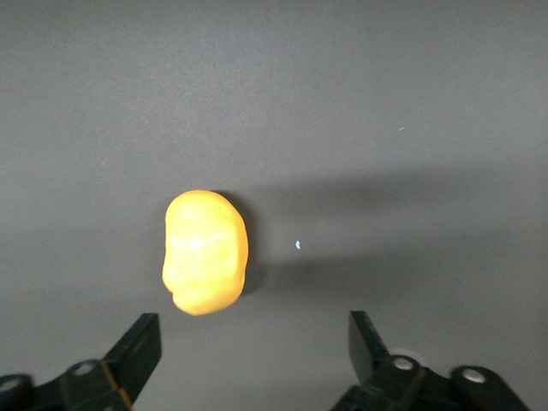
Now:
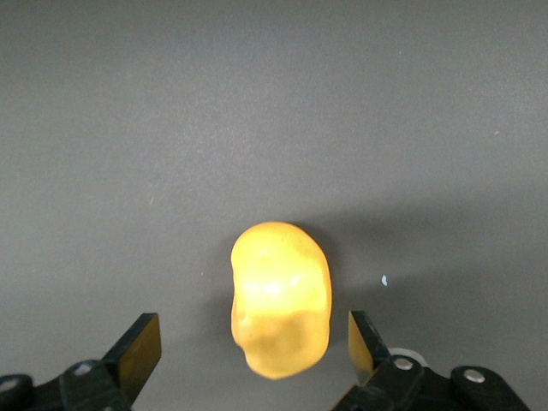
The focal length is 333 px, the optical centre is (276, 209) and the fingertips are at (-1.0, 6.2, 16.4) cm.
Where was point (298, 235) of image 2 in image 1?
[219, 203]
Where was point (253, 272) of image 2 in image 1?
[182, 232]
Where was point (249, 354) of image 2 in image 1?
[175, 294]
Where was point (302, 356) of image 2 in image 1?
[219, 298]
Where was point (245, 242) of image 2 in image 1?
[175, 206]
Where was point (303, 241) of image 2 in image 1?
[223, 208]
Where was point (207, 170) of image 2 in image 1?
[153, 139]
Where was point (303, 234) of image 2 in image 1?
[225, 202]
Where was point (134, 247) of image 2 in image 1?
[88, 201]
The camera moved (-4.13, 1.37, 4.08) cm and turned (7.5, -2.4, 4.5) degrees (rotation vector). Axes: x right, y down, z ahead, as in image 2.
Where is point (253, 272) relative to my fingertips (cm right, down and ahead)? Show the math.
In image 1: (182, 232)
Lens distortion: small
Without the rotation = (182, 232) rotated by (-7.5, 2.4, -4.5) degrees = (199, 283)
Shift in x = 199 - 253 = -54 px
Pixels from centre = 199 - 276 = -77 px
Depth = (focal length × move right - pixels from centre × move ahead) / shift = (333 × (-4.13) - (-77) × 4.08) / (-54) = (-1375.29 - (-314.16)) / (-54) = -1061.13 / (-54) = 19.7 cm
Right of the camera = (x - centre x) × depth / focal length = (253 - 276) × 19.7 / 333 = -1.4 cm
Down from the camera = (y - centre y) × depth / focal length = (272 - 209) × 19.7 / 333 = 3.7 cm
Offset = (right, down, depth) - fingertips = (-1.4, 3.7, 19.7) - (-1.0, 6.2, 16.4) = (-0.4, -2.5, 3.3) cm
Is that point where the fingertips would close? no
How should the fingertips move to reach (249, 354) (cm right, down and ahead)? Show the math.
In image 1: (175, 294)
Lens distortion: small
Without the rotation = (175, 294) rotated by (-7.5, 2.4, -4.5) degrees = (195, 349)
Shift in x = 195 - 249 = -54 px
Pixels from centre = 195 - 276 = -81 px
Depth = (focal length × move right - pixels from centre × move ahead) / shift = (333 × (-4.13) - (-81) × 4.08) / (-54) = (-1375.29 - (-330.48)) / (-54) = -1044.81 / (-54) = 19.3 cm
Right of the camera = (x - centre x) × depth / focal length = (249 - 276) × 19.3 / 333 = -1.6 cm
Down from the camera = (y - centre y) × depth / focal length = (354 - 209) × 19.3 / 333 = 8.4 cm
Offset = (right, down, depth) - fingertips = (-1.6, 8.4, 19.3) - (-1.0, 6.2, 16.4) = (-0.6, 2.2, 2.9) cm
Is that point where the fingertips would close? no
